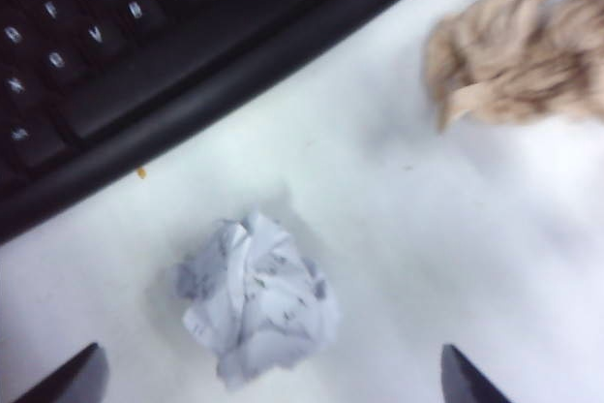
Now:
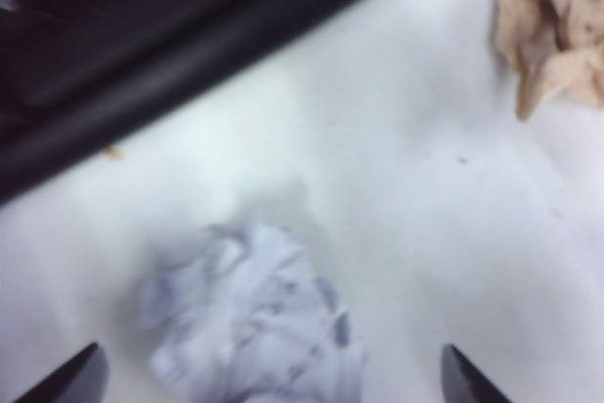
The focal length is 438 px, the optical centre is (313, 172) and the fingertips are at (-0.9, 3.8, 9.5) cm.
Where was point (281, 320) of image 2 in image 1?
[277, 280]
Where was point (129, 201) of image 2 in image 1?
[154, 208]
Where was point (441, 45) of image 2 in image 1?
[386, 84]
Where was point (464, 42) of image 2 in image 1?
[403, 81]
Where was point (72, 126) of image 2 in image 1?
[109, 152]
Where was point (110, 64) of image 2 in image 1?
[141, 104]
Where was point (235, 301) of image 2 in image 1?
[244, 267]
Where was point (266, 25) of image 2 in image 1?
[258, 72]
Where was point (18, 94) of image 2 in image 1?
[70, 129]
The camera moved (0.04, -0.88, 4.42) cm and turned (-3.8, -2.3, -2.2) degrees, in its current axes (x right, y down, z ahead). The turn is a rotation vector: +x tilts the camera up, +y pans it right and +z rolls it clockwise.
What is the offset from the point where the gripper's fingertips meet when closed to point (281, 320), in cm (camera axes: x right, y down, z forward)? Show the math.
Same point in image 1: (277, 280)
Lens distortion: small
Without the rotation = (277, 280) rotated by (3.8, 2.3, 2.2) degrees = (292, 248)
Parallax in y = 248 - 320 = -72 px
Pixels from centre = 248 - 172 = 76 px
Depth = (focal length * move down - pixels from centre * move ahead) / parallax = (438 * (-0.88) - 76 * 4.42) / (-72) = (-385.44 - 335.92) / (-72) = -721.36 / (-72) = 10.0 cm
Right of the camera = (x - centre x) * depth / focal length = (281 - 313) * 10.0 / 438 = -0.7 cm
Down from the camera = (y - centre y) * depth / focal length = (320 - 172) * 10.0 / 438 = 3.4 cm
From the fingertips = (right, down, depth) - fingertips = (-0.7, 3.4, 10.0) - (-0.9, 3.8, 9.5) = (0.2, -0.4, 0.5) cm
Between the fingers? maybe
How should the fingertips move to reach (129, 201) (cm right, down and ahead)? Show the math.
Same point in image 1: (154, 208)
Lens distortion: small
Without the rotation = (154, 208) rotated by (3.8, 2.3, 2.2) degrees = (173, 173)
Parallax in x = 173 - 129 = 44 px
Pixels from centre = 173 - 313 = -140 px
Depth = (focal length * move right - pixels from centre * move ahead) / parallax = (438 * 0.04 - (-140) * 4.42) / 44 = (17.52 - (-618.8)) / 44 = 636.32 / 44 = 14.5 cm
Right of the camera = (x - centre x) * depth / focal length = (129 - 313) * 14.5 / 438 = -6.1 cm
Down from the camera = (y - centre y) * depth / focal length = (201 - 172) * 14.5 / 438 = 1.0 cm
From the fingertips = (right, down, depth) - fingertips = (-6.1, 1.0, 14.5) - (-0.9, 3.8, 9.5) = (-5.2, -2.8, 5.0) cm
Between the fingers? no
